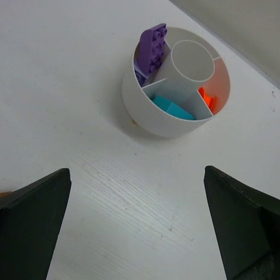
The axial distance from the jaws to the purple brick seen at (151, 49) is 21.0 cm.
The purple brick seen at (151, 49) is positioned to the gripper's right.
